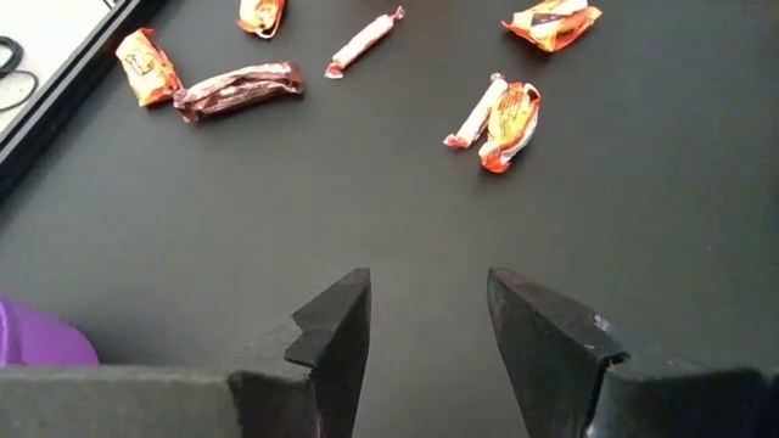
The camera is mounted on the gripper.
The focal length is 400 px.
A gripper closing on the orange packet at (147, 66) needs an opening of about 4 cm.
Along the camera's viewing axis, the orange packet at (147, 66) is 32 cm out.
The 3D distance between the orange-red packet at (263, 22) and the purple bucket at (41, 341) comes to 28 cm.
